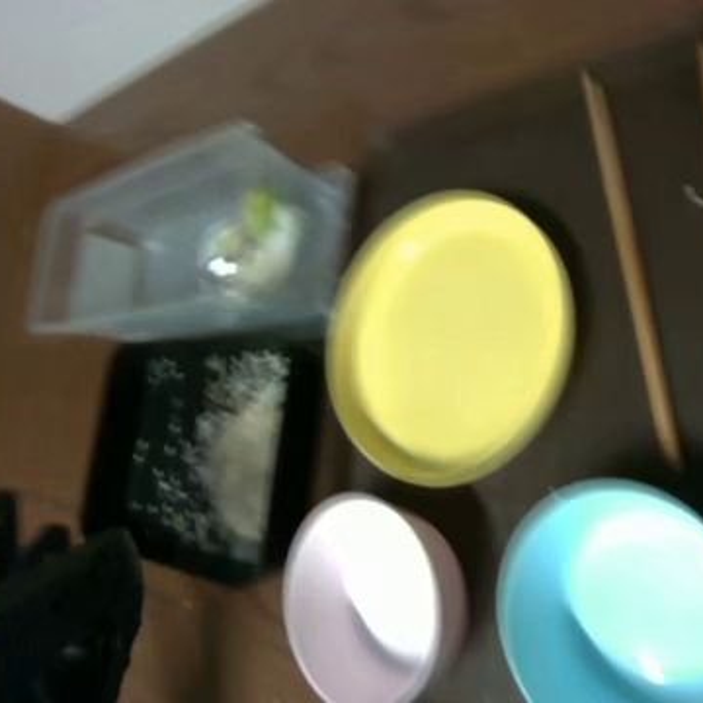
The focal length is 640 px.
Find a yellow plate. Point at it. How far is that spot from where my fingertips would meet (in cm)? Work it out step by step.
Where the fingertips would meet: at (437, 581), depth ≈ 9.5 cm
Yellow plate: at (452, 332), depth ≈ 41.9 cm
Forward = object depth − fingertip depth = 41.9 − 9.5 = 32.4 cm
Right of the fingertips ≈ 0.9 cm
Down from the fingertips ≈ -4.5 cm
Straight-line distance = √(forward² + right² + down²) = √(32.4² + 0.9² + (-4.5)²) = 32.7 cm
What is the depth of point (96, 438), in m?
0.60
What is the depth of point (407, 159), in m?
0.47
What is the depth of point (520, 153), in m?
0.41
